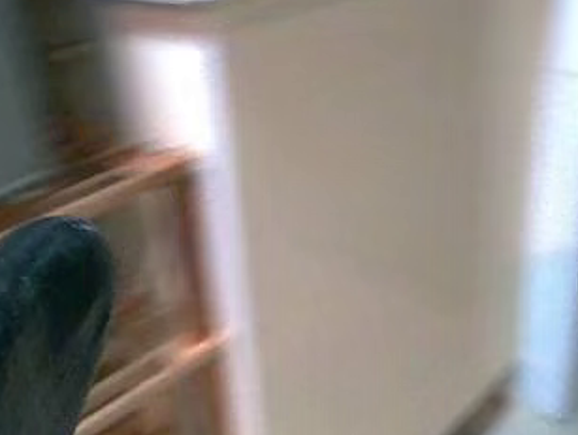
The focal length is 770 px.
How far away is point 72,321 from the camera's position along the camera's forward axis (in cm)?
8.8

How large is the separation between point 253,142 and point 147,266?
0.578 feet

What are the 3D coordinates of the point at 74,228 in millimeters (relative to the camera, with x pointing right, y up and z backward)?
(-27, -1, -94)

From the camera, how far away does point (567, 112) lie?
3.095ft

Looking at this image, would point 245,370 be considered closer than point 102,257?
No

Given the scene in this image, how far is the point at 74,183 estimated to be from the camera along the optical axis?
0.57m

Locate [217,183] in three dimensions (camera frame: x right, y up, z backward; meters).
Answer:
(-0.060, 0.028, -0.629)

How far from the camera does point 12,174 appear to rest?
1.733 feet

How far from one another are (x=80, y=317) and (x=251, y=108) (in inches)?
20.70

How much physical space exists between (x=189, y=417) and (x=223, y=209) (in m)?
0.24

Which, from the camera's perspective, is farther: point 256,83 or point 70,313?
point 256,83

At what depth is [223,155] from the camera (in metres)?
0.61

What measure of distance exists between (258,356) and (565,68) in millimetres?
530

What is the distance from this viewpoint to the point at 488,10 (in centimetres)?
81.5

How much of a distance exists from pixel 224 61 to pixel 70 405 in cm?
50.6

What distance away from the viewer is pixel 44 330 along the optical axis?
7.9cm

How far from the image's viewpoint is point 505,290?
1033 millimetres

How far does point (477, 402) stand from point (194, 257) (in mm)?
584

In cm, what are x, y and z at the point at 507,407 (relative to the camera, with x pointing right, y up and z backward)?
(33.9, -29.5, -118.3)

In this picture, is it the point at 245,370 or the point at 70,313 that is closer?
the point at 70,313

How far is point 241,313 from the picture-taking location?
0.69 metres
